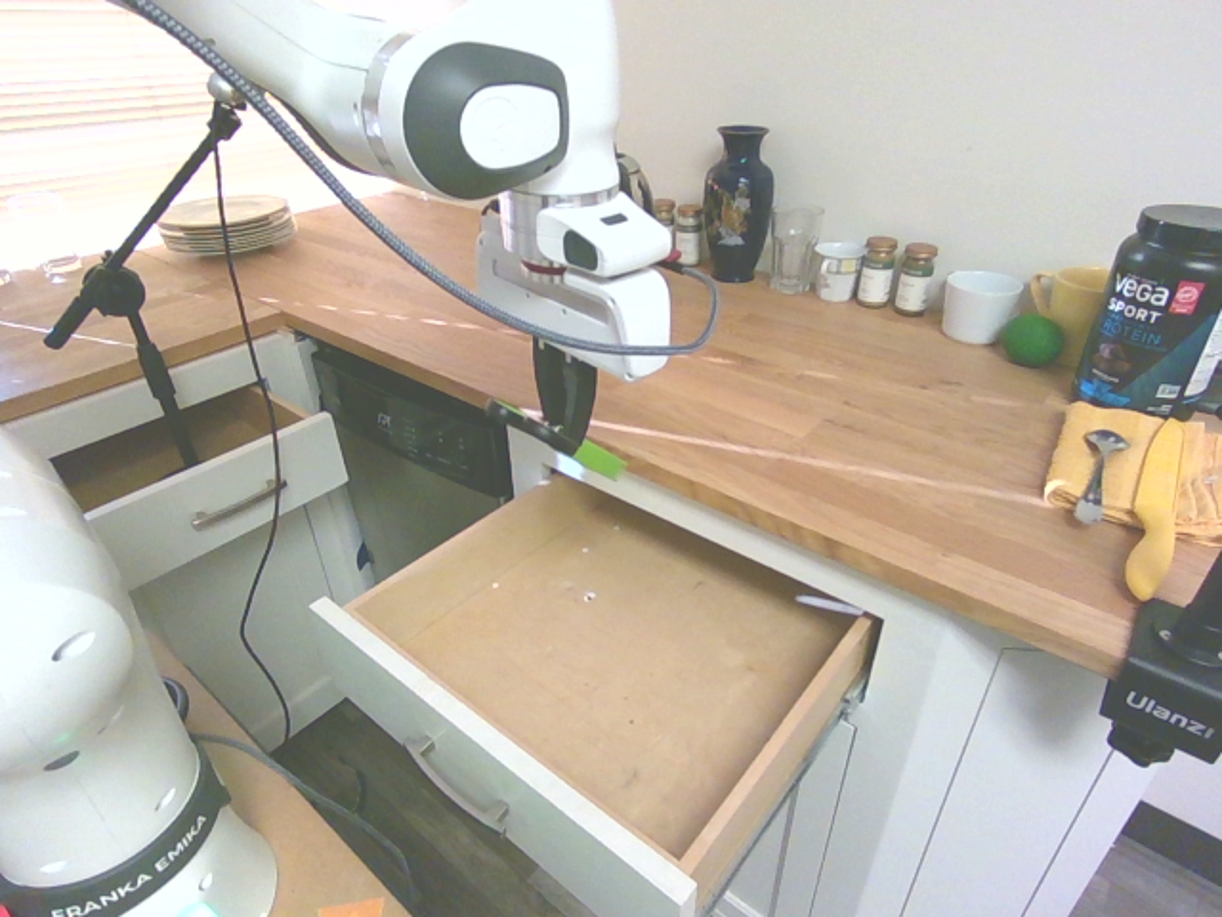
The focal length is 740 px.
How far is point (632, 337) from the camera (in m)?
0.519
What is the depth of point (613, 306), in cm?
52.2
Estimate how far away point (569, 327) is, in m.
0.571
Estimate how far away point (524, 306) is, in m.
0.605
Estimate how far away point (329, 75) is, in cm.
46.6
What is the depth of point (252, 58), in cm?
44.0
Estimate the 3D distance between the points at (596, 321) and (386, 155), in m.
0.178
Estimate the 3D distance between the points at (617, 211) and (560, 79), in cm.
10.2
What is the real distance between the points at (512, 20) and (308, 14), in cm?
12.9
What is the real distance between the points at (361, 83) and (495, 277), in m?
0.199
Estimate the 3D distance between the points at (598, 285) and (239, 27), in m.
0.256
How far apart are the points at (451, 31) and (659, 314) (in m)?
0.216
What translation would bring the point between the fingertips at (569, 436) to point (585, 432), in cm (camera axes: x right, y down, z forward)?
1.4, -0.3, -0.9
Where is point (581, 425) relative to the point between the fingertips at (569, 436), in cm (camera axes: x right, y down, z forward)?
1.1, -0.9, -1.9
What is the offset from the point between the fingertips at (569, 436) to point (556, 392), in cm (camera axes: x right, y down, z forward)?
-1.0, -3.7, -2.5
